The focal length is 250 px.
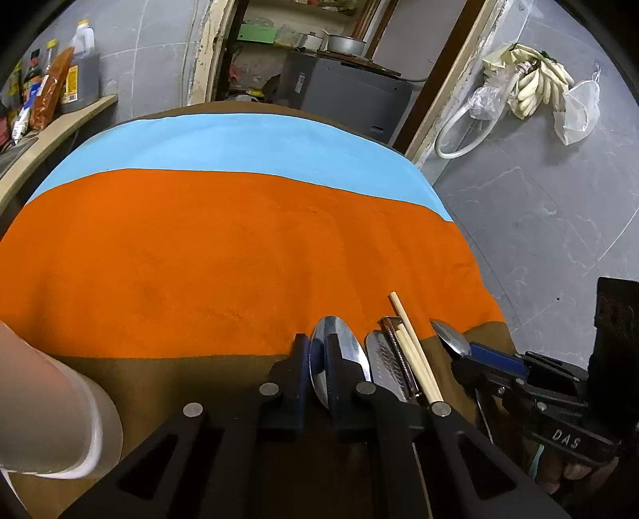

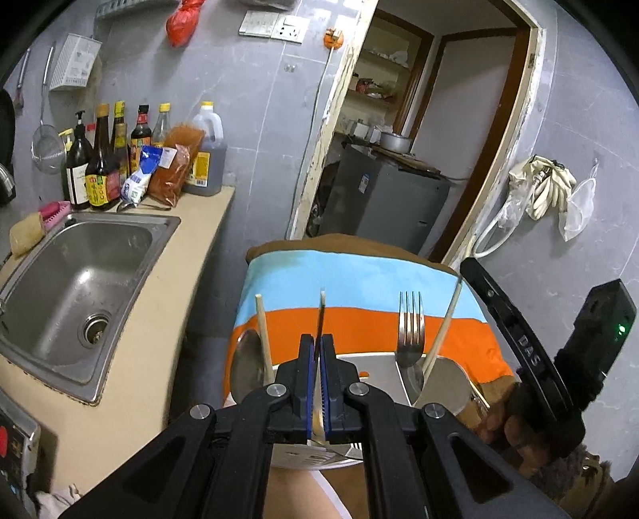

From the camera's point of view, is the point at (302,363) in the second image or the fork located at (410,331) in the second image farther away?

the fork located at (410,331) in the second image

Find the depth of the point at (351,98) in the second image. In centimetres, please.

157 centimetres

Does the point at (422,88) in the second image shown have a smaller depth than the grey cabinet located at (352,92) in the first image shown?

no

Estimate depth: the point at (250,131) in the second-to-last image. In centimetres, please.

23 centimetres

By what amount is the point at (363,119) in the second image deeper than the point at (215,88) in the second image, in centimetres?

124 centimetres

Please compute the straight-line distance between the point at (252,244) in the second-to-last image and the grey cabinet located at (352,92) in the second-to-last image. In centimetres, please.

100 centimetres

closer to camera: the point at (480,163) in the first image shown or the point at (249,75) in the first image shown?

the point at (480,163) in the first image shown

